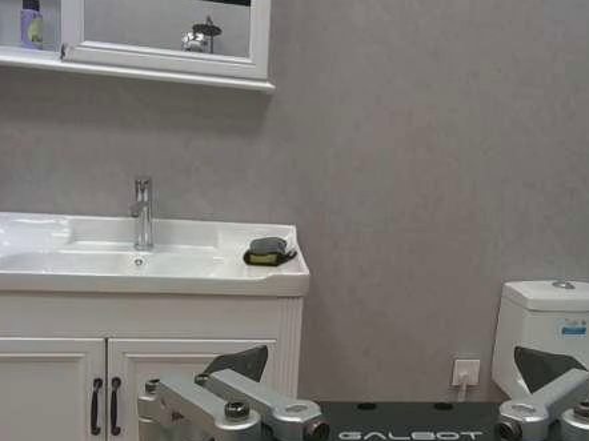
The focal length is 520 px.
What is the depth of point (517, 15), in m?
1.523
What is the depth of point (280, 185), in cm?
146.7
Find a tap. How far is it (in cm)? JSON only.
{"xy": [140, 209], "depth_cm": 131.6}
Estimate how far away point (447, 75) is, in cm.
151.1
